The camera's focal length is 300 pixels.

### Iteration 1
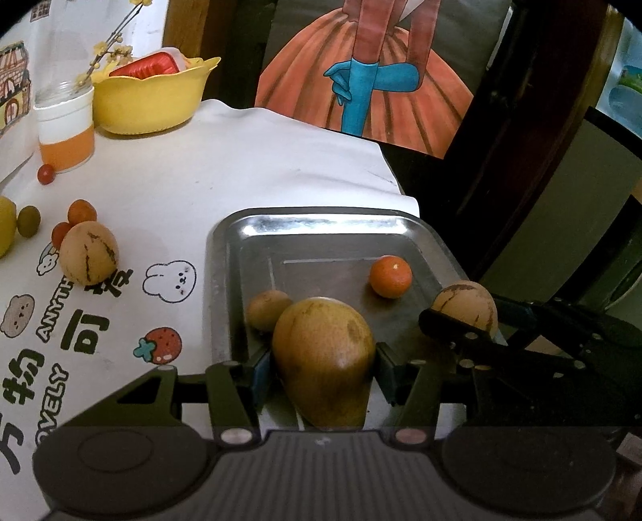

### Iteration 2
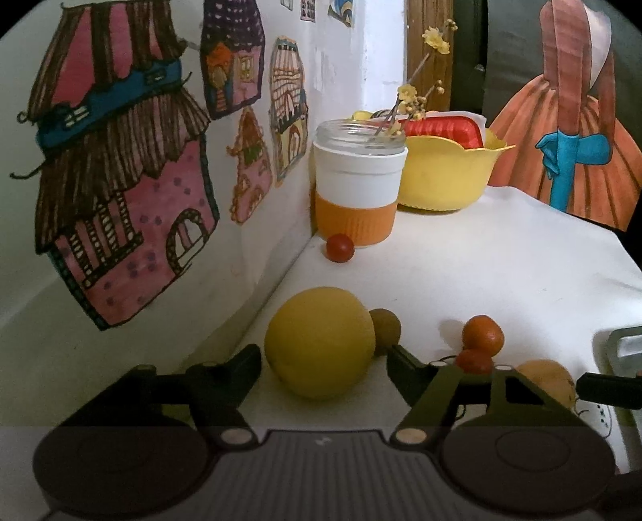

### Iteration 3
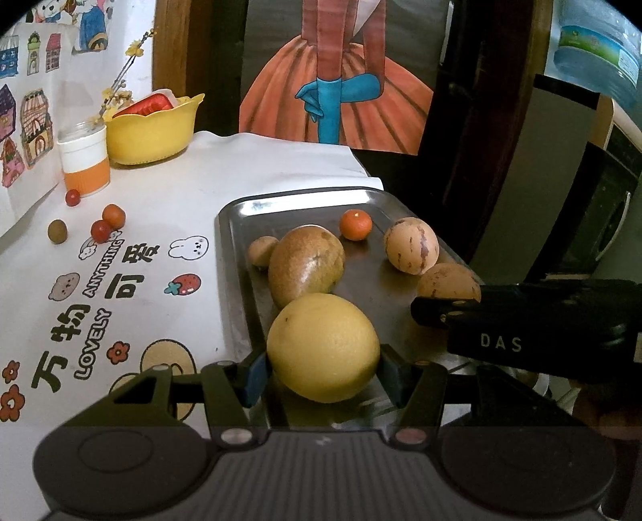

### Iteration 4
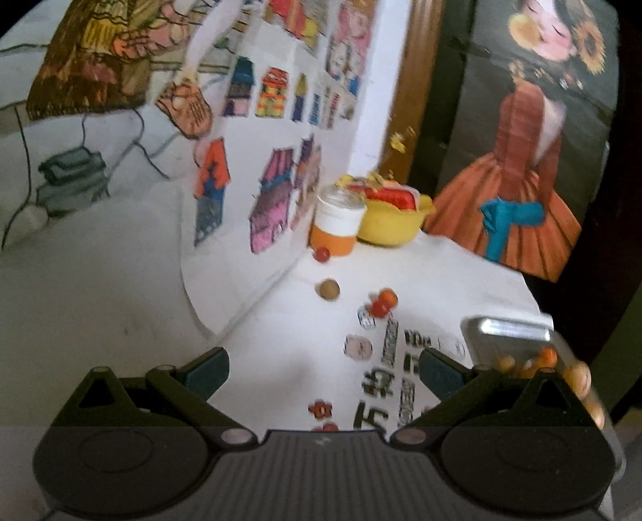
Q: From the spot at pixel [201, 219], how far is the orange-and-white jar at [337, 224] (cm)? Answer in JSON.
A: {"estimate_cm": 29.7}
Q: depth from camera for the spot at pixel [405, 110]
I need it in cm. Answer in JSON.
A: {"estimate_cm": 60.9}
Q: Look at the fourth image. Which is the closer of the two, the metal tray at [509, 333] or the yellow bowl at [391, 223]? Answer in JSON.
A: {"estimate": "metal tray"}
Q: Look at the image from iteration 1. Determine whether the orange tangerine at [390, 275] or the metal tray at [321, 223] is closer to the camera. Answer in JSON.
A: {"estimate": "orange tangerine"}
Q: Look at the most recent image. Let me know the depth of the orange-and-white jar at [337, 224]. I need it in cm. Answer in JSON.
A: {"estimate_cm": 48.1}
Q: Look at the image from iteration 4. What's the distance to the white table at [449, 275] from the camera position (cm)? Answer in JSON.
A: {"estimate_cm": 54.5}
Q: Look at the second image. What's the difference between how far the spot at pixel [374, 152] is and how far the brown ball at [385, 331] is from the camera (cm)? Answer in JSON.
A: {"estimate_cm": 5.4}
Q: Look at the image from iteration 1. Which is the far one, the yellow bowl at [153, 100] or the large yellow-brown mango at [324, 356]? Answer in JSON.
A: {"estimate": "yellow bowl"}
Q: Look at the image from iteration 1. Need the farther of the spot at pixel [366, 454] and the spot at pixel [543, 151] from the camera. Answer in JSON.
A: {"estimate": "spot at pixel [543, 151]"}
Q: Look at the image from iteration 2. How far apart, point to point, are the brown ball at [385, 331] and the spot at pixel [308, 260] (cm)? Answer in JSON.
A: {"estimate_cm": 11.3}
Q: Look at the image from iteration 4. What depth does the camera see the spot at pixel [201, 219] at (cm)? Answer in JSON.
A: {"estimate_cm": 21.1}
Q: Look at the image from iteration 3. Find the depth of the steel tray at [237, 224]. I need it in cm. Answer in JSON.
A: {"estimate_cm": 29.7}
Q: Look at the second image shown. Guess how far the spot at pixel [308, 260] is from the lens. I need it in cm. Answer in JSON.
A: {"estimate_cm": 26.1}
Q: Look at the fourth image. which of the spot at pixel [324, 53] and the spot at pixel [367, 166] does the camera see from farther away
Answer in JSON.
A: {"estimate": "spot at pixel [367, 166]"}
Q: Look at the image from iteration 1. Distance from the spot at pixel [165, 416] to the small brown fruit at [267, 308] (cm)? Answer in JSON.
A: {"estimate_cm": 11.4}
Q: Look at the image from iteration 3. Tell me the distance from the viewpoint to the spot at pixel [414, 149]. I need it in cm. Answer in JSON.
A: {"estimate_cm": 92.7}
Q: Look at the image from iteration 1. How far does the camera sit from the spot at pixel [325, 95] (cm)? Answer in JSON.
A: {"estimate_cm": 67.8}
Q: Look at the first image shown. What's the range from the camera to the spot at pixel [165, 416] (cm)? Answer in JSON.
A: {"estimate_cm": 6.2}
